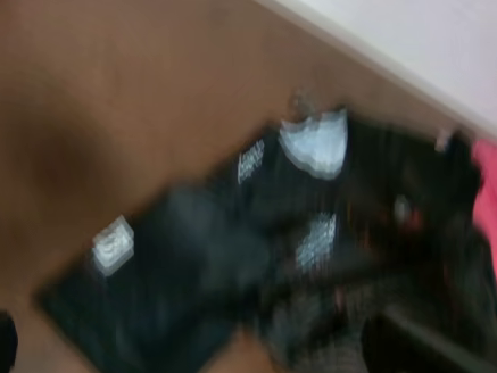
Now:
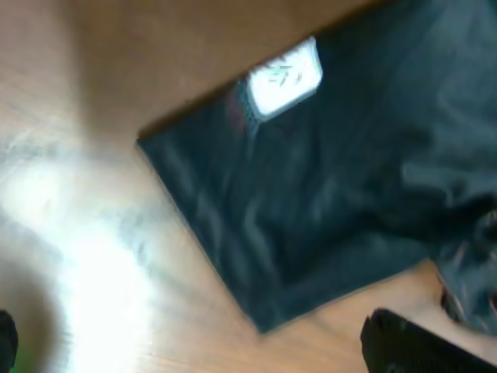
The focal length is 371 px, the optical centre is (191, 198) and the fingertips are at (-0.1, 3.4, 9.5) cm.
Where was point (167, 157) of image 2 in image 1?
[52, 304]
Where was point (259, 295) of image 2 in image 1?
out of view
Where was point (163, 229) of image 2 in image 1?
[60, 362]
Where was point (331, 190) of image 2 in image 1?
[164, 303]
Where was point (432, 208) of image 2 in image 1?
[227, 298]
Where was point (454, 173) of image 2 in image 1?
[227, 274]
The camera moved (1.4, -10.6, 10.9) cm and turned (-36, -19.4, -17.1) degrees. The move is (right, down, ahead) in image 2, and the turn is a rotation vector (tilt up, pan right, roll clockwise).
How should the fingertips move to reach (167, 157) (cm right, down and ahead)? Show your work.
Match in image 1: (52, 304)
Lens distortion: small
Corrected for the turn = (52, 304) rotated by (36, 19.4, 17.1) degrees = (194, 38)
Parallax in y = 38 - 157 = -119 px
Pixels from centre = 38 - 198 = -160 px
Depth = (focal length * move down - pixels from centre * move ahead) / parallax = (371 * (-10.6) - (-160) * 10.9) / (-119) = (-3932.6 - (-1744)) / (-119) = -2188.6 / (-119) = 18.4 cm
Right of the camera = (x - centre x) * depth / focal length = (167 - 191) * 18.4 / 371 = -1.2 cm
Down from the camera = (y - centre y) * depth / focal length = (157 - 198) * 18.4 / 371 = -2.0 cm
Offset = (right, down, depth) - fingertips = (-1.2, -2.0, 18.4) - (-0.1, 3.4, 9.5) = (-1.1, -5.4, 8.9) cm
Between the fingers? no
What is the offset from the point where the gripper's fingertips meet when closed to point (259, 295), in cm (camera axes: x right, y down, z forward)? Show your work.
Match in image 1: out of view, so can't triangulate
Depth ~ 21.4 cm
Right of the camera = (x - centre x) * depth / focal length = (259 - 191) * 21.4 / 371 = 3.9 cm
Down from the camera = (y - centre y) * depth / focal length = (295 - 198) * 21.4 / 371 = 5.6 cm
Offset = (right, down, depth) - fingertips = (3.9, 5.6, 21.4) - (-0.1, 3.4, 9.5) = (4.0, 2.2, 11.9) cm
Between the fingers? no
